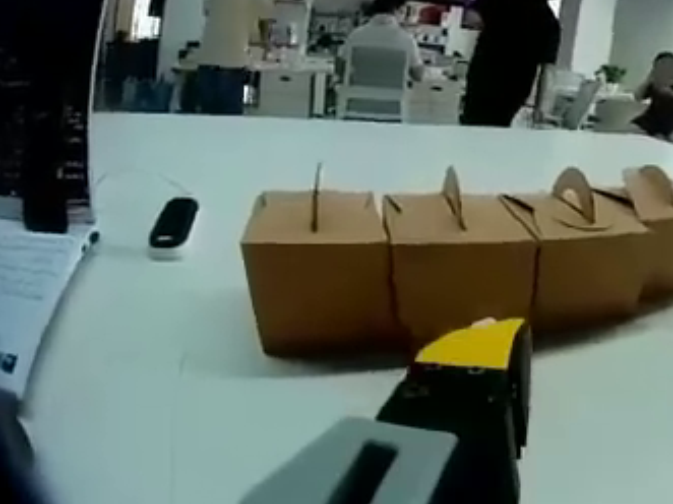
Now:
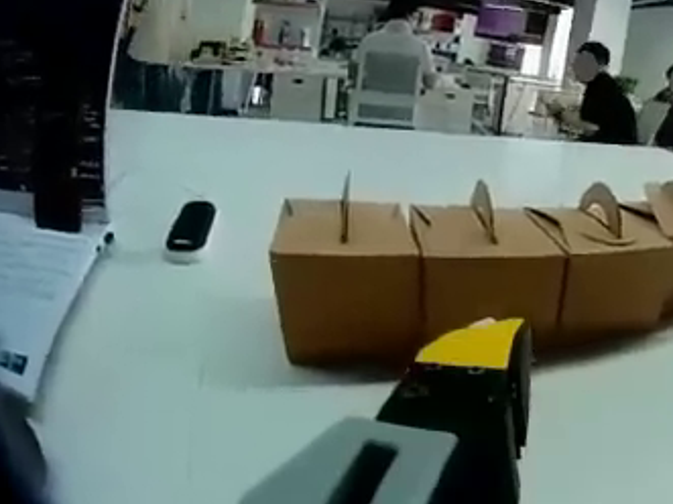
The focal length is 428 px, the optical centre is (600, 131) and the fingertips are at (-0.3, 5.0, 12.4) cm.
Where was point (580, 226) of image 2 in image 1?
[553, 211]
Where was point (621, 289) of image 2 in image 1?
[596, 274]
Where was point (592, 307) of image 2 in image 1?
[567, 292]
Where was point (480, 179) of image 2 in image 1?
[450, 166]
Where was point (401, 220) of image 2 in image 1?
[373, 209]
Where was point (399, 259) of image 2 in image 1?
[369, 246]
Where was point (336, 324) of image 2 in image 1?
[309, 313]
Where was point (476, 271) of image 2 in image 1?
[447, 257]
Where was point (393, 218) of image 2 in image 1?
[366, 207]
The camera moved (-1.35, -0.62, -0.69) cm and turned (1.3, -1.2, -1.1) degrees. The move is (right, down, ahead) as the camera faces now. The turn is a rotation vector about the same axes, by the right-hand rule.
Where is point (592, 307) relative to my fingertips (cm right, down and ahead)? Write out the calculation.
Same point in image 1: (567, 292)
Lens distortion: too large to triangulate
Depth by eye ≈ 30.4 cm
Right of the camera ≈ -0.6 cm
Down from the camera ≈ 13.3 cm
Offset = (right, down, depth) − fingertips = (-0.6, 13.3, 30.4) − (-0.3, 5.0, 12.4) = (-0.3, 8.3, 18.0) cm
Between the fingers? no
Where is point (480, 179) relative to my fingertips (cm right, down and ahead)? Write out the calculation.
Same point in image 1: (450, 166)
Lens distortion: too large to triangulate
Depth by eye ≈ 30.5 cm
Right of the camera ≈ -8.9 cm
Down from the camera ≈ 3.5 cm
Offset = (right, down, depth) − fingertips = (-8.9, 3.5, 30.5) − (-0.3, 5.0, 12.4) = (-8.6, -1.5, 18.1) cm
Between the fingers? no
